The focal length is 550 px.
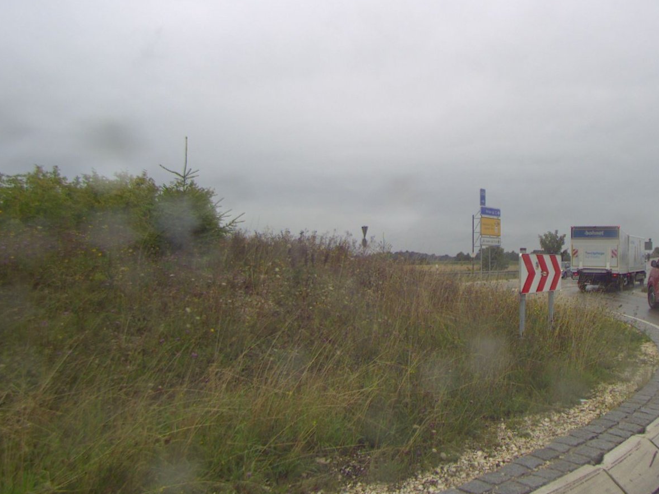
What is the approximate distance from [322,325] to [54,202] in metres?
7.12

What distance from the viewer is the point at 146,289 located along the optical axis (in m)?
6.32

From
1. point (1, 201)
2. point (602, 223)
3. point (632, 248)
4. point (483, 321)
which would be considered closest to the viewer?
point (483, 321)

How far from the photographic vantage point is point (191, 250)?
24.7 ft

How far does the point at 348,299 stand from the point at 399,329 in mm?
727

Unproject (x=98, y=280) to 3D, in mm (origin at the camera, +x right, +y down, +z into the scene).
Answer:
(-2661, 366, 6749)

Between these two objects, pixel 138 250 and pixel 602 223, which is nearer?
pixel 138 250

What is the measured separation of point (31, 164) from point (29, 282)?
22.1ft

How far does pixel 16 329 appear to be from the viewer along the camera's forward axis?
541 cm

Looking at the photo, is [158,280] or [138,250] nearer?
[158,280]

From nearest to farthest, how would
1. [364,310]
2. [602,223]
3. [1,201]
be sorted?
[364,310] < [1,201] < [602,223]

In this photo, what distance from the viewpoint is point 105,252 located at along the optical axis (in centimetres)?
746

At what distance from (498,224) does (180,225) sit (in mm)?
26289

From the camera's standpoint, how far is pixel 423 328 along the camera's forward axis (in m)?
6.86

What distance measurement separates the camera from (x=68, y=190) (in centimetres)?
1095

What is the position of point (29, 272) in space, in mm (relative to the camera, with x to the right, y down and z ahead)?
(-3285, 262, 6466)

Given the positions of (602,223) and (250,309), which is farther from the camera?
(602,223)

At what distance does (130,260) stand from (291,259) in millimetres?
2515

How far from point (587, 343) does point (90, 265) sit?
6340mm

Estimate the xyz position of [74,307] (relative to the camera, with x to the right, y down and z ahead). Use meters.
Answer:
(-2.50, 0.57, 5.77)

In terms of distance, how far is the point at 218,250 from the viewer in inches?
321

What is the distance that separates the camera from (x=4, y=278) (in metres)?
6.52

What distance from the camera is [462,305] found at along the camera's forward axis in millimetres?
7593
